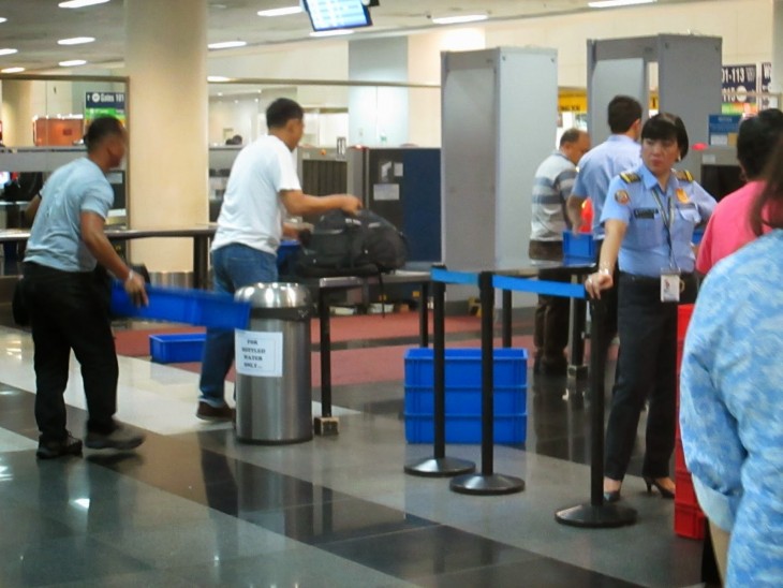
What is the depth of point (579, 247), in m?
7.910
